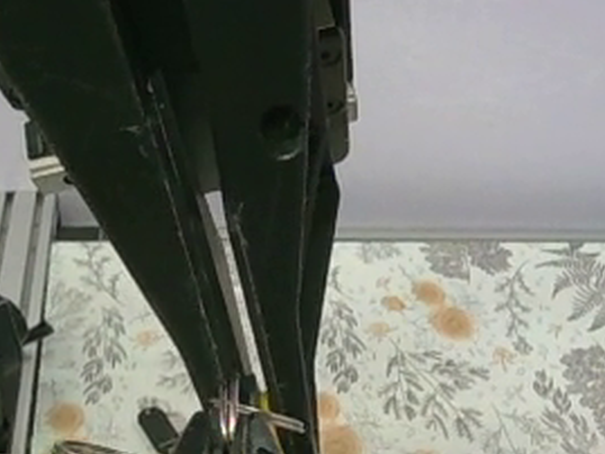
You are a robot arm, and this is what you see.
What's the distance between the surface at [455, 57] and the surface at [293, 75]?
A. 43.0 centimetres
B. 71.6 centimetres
B
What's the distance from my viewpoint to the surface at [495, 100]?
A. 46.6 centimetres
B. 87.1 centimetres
B
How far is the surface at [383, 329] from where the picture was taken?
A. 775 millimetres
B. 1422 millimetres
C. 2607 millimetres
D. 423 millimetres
A
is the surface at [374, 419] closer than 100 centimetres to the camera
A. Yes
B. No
A
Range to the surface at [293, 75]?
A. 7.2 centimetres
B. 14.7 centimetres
B
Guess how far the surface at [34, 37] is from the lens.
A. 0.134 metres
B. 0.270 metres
A
